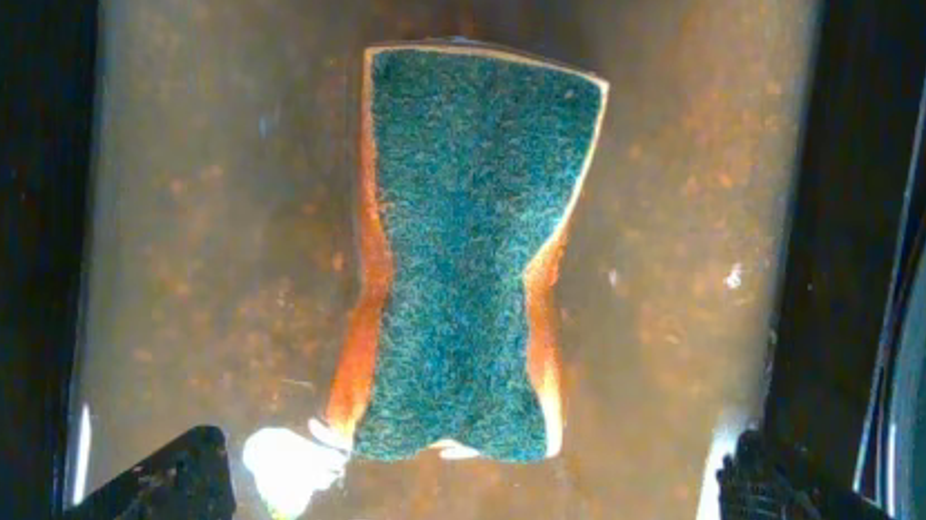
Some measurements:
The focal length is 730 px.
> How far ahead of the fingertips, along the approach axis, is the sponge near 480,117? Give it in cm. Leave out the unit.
7
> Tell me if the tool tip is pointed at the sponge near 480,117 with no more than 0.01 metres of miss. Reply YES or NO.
NO
